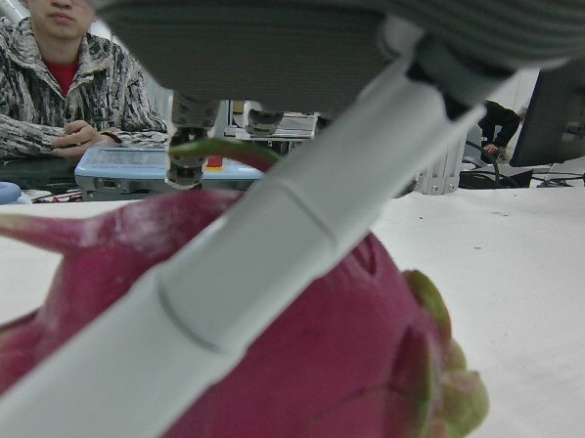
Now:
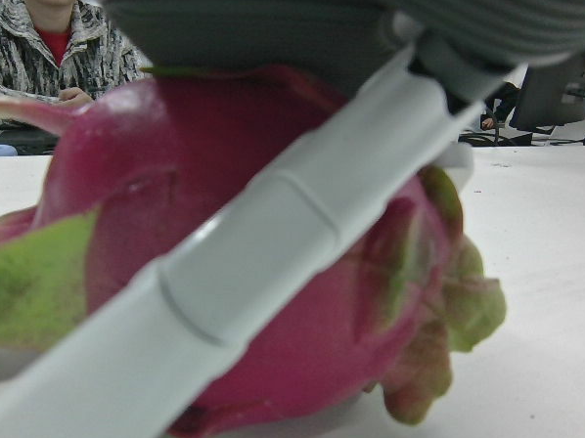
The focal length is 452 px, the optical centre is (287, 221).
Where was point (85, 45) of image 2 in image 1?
[92, 76]
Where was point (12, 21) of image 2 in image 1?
[20, 53]
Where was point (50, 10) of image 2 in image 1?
[58, 42]
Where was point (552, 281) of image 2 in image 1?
[550, 364]
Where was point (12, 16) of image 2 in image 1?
[21, 48]
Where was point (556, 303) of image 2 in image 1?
[553, 394]
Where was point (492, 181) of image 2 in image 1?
[492, 233]
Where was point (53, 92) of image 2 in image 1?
[58, 121]
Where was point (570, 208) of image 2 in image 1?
[570, 269]
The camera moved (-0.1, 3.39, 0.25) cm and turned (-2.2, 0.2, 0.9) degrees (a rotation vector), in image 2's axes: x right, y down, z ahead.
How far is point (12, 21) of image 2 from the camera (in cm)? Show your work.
Match in image 1: (20, 53)
Lens distortion: small
Without the rotation = (20, 53) rotated by (2.2, -0.2, -0.9) degrees = (11, 37)
Parallax in y = 37 - 21 = 16 px
Pixels from centre = 37 - 221 = -184 px
Depth = (focal length * move down - pixels from centre * move ahead) / parallax = (452 * 3.39 - (-184) * 0.25) / 16 = (1532.28 - (-46)) / 16 = 1578.28 / 16 = 98.6 cm
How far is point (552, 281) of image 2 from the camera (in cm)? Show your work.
Match in image 1: (550, 364)
Lens distortion: small
Without the rotation = (550, 364) rotated by (2.2, -0.2, -0.9) degrees = (547, 341)
Parallax in y = 341 - 281 = 60 px
Pixels from centre = 341 - 221 = 120 px
Depth = (focal length * move down - pixels from centre * move ahead) / parallax = (452 * 3.39 - 120 * 0.25) / 60 = (1532.28 - 30) / 60 = 1502.28 / 60 = 25.0 cm
